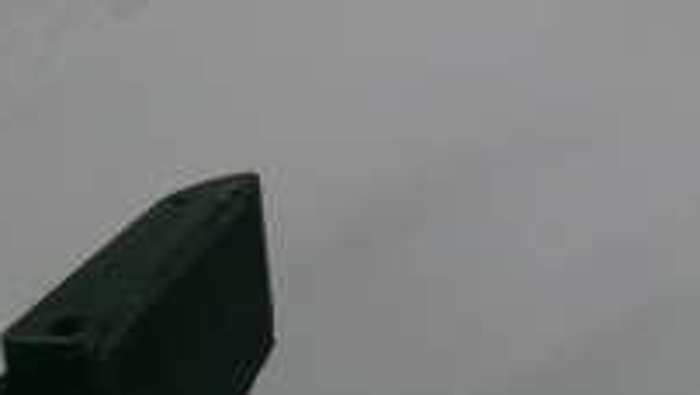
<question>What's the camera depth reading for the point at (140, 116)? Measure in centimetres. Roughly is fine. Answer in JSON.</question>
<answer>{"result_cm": 25}</answer>
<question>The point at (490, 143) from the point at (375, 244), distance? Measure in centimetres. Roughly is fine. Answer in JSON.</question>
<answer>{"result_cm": 4}</answer>
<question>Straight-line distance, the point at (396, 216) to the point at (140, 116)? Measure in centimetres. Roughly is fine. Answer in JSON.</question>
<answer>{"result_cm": 10}</answer>
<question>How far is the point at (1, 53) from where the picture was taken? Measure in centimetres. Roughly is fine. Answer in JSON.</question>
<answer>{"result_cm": 29}</answer>
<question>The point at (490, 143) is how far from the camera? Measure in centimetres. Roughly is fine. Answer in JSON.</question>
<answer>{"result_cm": 21}</answer>
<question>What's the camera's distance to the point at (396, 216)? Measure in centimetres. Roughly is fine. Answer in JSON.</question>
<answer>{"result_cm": 20}</answer>
